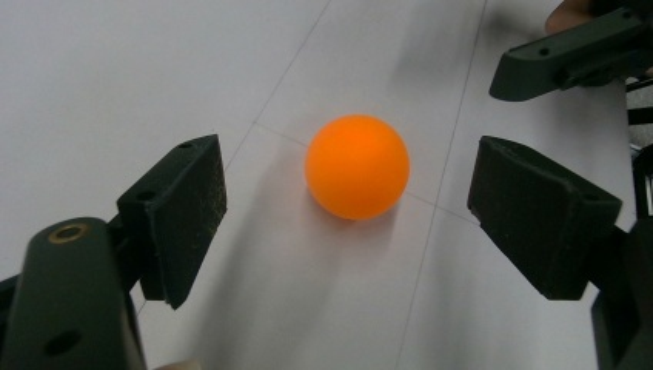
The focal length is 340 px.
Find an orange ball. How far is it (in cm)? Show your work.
Pixel: (356, 168)
Edge pixels: (357, 114), (357, 219)
Apparent size = 219 - 114 = 105 px
Real size: about 3.8 cm
Distance = focal length * real size / apparent size = 340 * 3.8 / 105 = 12.3 cm
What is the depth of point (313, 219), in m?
0.14
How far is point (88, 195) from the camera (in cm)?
12.4
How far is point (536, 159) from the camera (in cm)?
8.6
